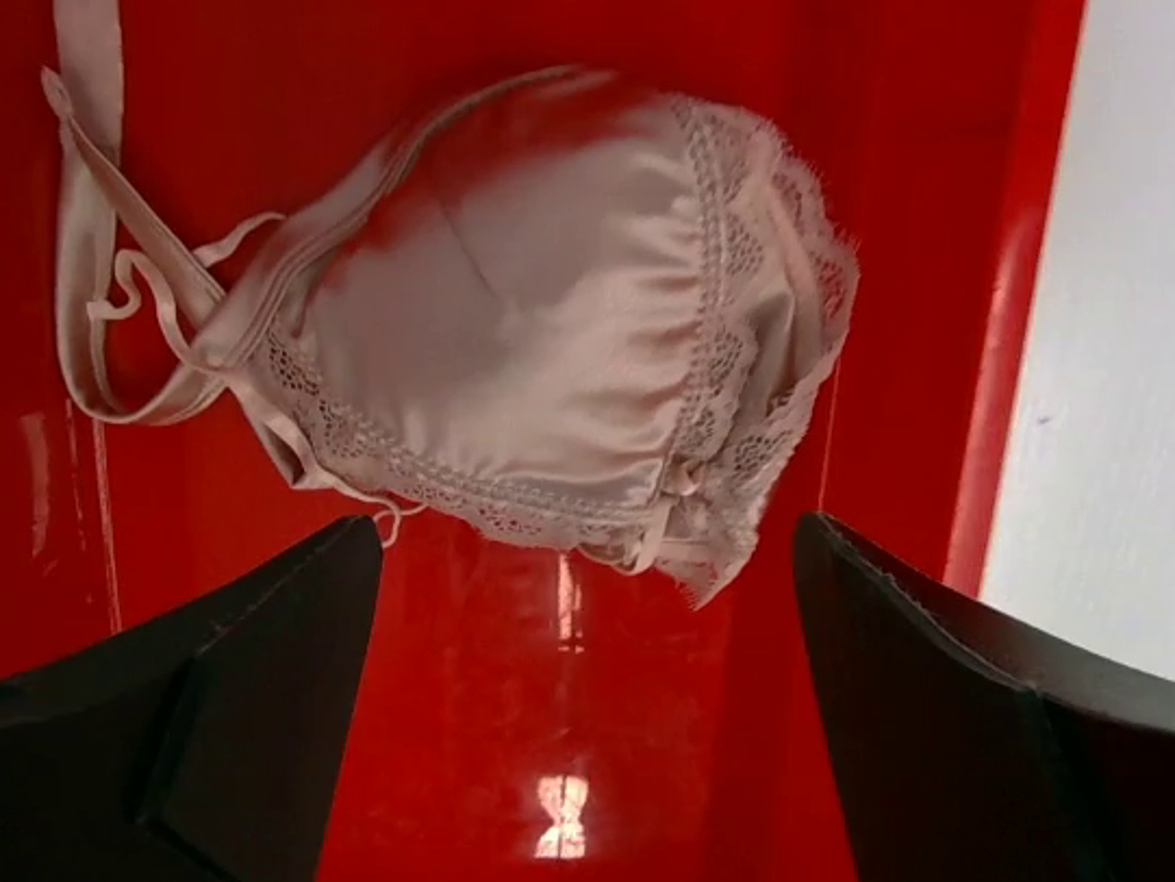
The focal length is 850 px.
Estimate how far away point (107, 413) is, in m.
0.27
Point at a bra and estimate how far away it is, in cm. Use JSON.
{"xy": [554, 324], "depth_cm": 23.1}
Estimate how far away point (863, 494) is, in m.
0.27
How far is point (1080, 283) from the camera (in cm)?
29.1
